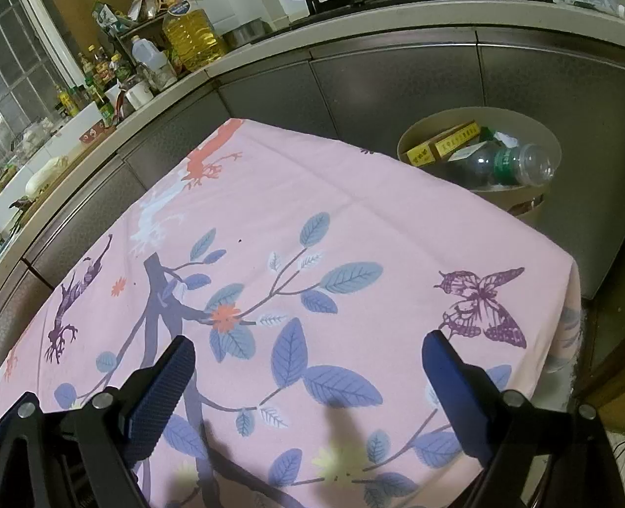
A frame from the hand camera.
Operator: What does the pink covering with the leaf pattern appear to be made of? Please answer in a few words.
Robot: Fabric or similar flexible sheeting
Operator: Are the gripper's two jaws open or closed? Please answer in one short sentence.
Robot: The two jaws are open.
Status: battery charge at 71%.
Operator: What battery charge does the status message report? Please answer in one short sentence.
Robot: The reported battery charge is 71%.
Operator: Depth to the round beige bin at [546, 142], please. Reply in plain English.
Robot: 289 mm, roughly.
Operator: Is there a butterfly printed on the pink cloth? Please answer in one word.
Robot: Yes
